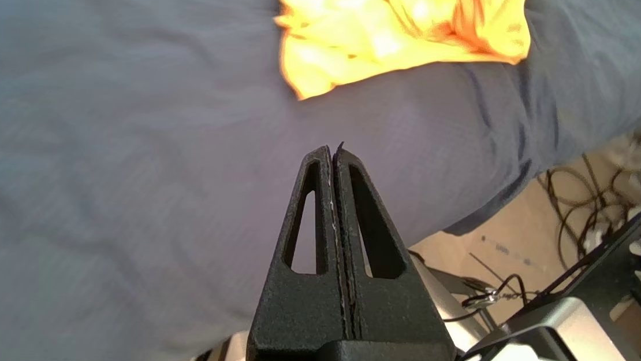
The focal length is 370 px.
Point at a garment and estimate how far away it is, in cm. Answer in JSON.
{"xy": [402, 18], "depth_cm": 37.6}
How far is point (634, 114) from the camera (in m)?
0.531
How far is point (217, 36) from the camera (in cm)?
35.5
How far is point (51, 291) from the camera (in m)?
0.264
